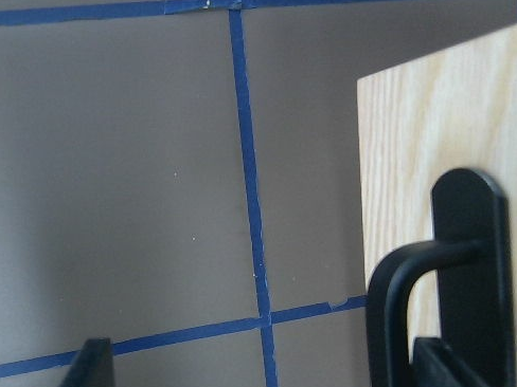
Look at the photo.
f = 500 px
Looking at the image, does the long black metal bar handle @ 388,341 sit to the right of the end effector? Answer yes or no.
yes
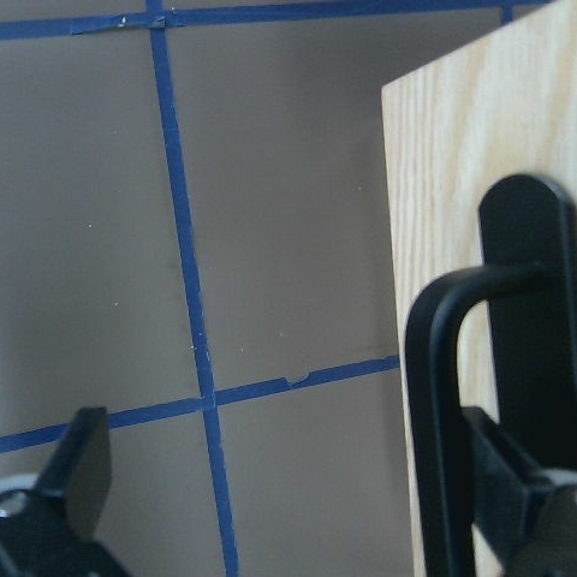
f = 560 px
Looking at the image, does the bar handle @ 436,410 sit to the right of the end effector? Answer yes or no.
yes
